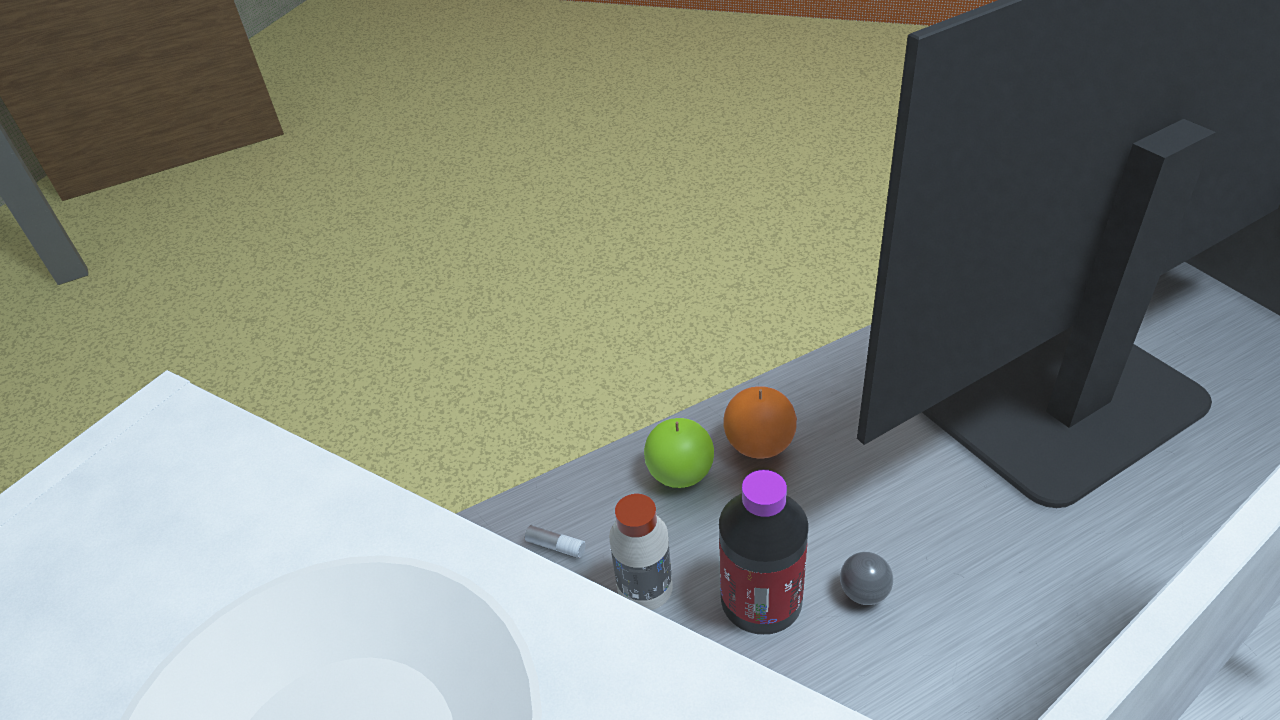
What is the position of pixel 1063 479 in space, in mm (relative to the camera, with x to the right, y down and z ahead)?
(354, 100, 767)

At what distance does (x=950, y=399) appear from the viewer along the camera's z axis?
2.768ft

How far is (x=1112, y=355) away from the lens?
0.769m

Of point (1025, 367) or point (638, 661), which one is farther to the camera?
point (1025, 367)

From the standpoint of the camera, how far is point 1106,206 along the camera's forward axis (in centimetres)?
67.5

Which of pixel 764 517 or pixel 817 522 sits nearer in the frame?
pixel 764 517

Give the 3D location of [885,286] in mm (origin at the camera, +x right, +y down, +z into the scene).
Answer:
(155, -46, 579)

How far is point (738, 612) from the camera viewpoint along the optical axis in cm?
68.6

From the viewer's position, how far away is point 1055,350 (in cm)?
88.0

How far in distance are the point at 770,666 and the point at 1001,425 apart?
314mm

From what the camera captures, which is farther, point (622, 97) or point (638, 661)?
point (622, 97)

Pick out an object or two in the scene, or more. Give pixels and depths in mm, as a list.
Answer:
- ball [866, 578]: 682 mm
- bottle [762, 555]: 630 mm

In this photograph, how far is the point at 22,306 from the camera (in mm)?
2681

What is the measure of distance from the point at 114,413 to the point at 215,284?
2.469 metres

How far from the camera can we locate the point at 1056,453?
2.585 ft

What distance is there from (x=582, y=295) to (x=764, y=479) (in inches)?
75.75

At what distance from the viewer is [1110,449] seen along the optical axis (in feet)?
2.581

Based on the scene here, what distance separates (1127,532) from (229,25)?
3.154 metres
